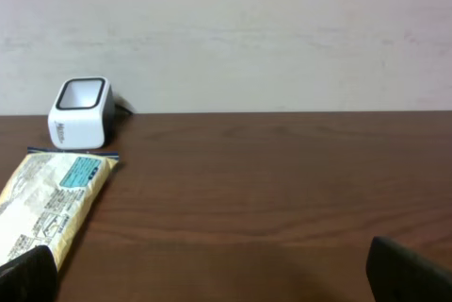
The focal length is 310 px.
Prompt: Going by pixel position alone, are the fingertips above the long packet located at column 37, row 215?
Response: no

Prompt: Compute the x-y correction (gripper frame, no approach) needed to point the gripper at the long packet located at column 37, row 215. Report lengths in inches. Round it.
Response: 7 in left / 5 in down

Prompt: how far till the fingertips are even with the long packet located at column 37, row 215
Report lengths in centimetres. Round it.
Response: 19 cm

